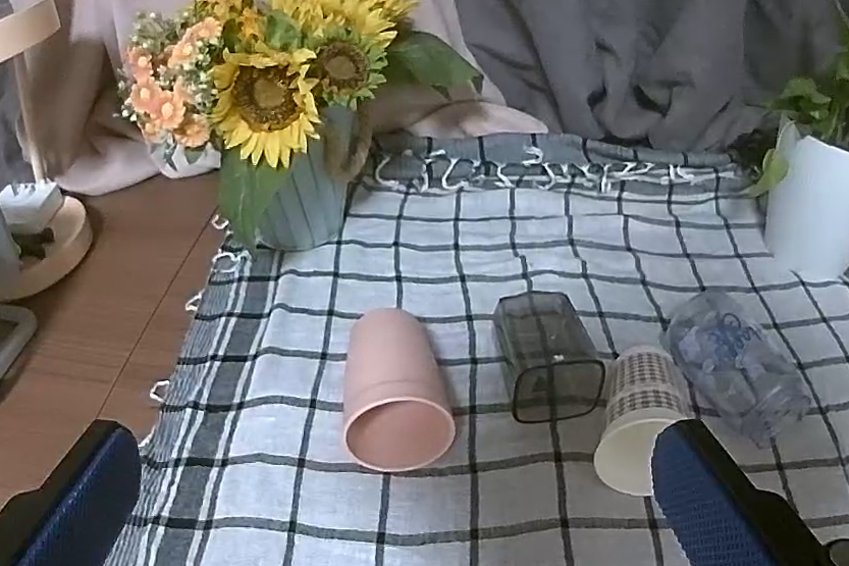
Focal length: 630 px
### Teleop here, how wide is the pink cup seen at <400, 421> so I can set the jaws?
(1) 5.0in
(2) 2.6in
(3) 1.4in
(2)

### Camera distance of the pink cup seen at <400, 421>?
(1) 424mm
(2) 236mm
(1)

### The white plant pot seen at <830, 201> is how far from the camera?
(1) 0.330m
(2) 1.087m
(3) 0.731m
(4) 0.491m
(4)

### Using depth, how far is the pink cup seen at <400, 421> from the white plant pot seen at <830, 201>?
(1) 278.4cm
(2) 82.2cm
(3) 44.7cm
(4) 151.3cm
(3)

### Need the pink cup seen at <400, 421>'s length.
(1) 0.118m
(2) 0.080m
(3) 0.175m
(1)

